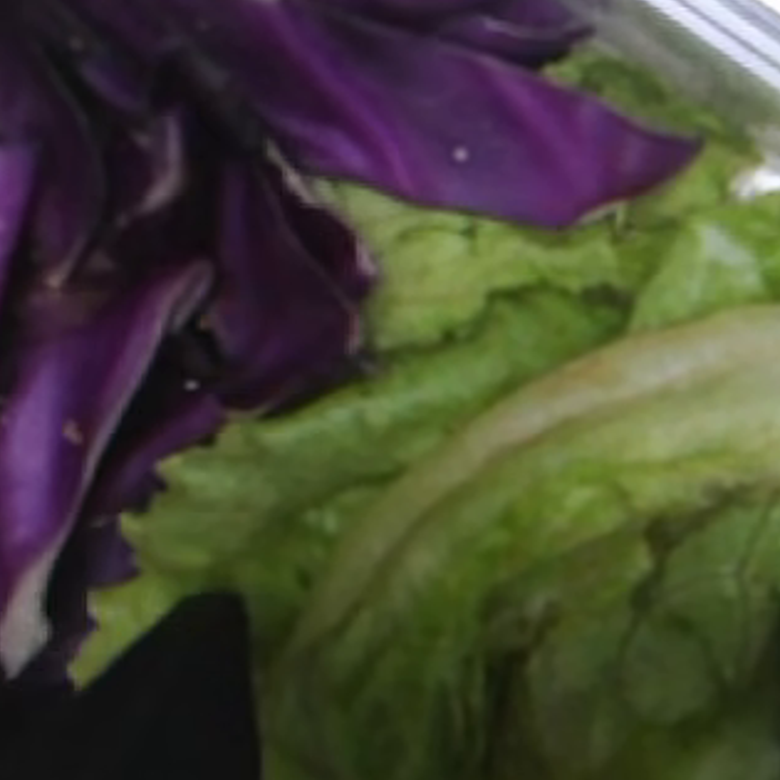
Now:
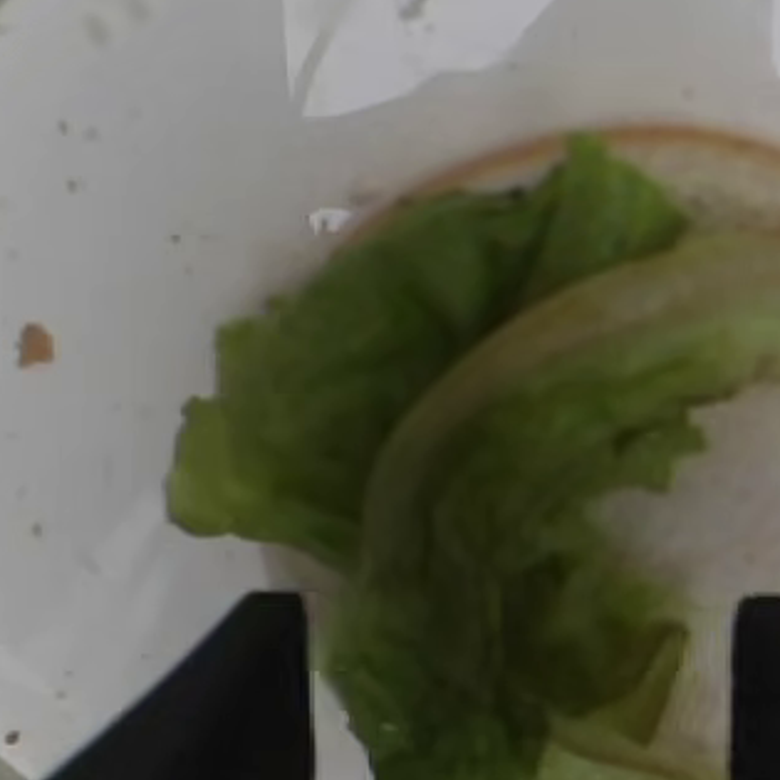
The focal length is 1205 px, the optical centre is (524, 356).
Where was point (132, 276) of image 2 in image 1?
out of view
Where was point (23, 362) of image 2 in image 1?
out of view
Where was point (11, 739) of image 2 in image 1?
out of view
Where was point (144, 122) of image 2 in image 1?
out of view
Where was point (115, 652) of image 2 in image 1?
out of view
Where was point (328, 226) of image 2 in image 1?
out of view
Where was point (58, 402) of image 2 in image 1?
out of view
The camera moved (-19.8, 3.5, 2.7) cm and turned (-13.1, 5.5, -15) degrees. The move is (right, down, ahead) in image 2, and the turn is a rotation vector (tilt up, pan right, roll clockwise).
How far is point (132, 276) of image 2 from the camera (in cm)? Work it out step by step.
Match in image 1: out of view, so can't triangulate
Depth by eye ~ 16.0 cm
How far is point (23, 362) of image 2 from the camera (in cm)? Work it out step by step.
Match in image 1: out of view, so can't triangulate
Depth by eye ~ 16.6 cm
